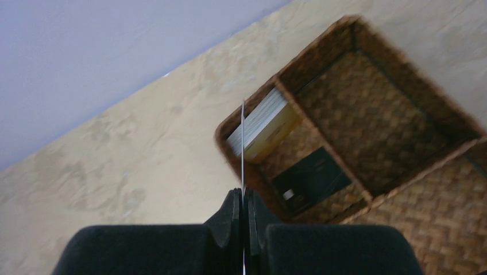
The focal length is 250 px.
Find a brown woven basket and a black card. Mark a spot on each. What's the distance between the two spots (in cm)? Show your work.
Brown woven basket: pixel (381, 117), depth ≈ 27.3 cm
Black card: pixel (313, 179), depth ≈ 29.8 cm
Gap in the image plane ≈ 9.8 cm
Depth gap = 29.8 − 27.3 = 2.5 cm
Straight-line distance = √(gap in the image plane² + depth gap²) = √(9.8² + 2.5²) = 10.1 cm
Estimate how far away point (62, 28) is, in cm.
31.2
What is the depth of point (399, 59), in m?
0.217
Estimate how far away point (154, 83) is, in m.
0.431
